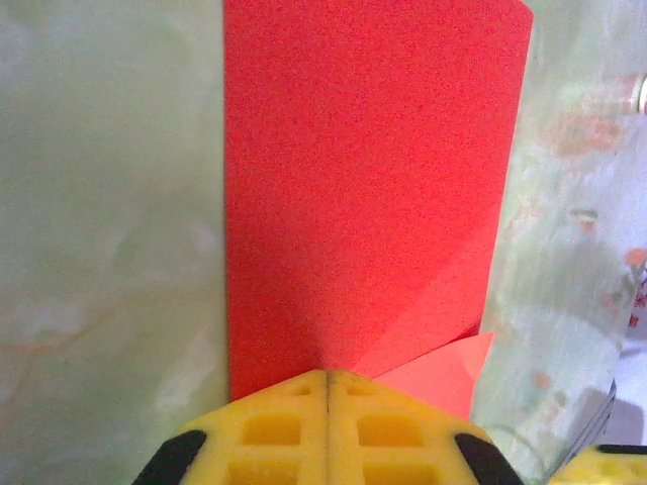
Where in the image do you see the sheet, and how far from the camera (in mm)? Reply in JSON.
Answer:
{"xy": [365, 202], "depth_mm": 91}

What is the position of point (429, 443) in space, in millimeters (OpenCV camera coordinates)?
(16, 31, 61)

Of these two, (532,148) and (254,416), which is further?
(532,148)

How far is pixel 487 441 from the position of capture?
0.062 metres

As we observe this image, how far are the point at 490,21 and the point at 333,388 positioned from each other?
10.8 centimetres

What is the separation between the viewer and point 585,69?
0.183 meters

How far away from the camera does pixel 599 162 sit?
0.780 feet

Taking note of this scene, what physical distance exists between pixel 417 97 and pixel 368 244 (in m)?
0.038

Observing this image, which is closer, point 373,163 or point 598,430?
point 373,163

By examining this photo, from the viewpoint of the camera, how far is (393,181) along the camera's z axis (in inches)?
3.83

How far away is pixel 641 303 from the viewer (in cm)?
57.0

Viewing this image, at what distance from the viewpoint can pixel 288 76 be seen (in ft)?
0.229

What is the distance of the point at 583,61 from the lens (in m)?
0.178

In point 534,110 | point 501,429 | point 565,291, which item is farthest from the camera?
point 565,291

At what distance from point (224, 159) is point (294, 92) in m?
0.018

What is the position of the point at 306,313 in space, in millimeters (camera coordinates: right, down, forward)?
(-4, 15, 86)

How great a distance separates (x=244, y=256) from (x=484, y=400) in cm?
15.8

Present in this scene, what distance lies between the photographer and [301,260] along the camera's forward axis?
0.268ft
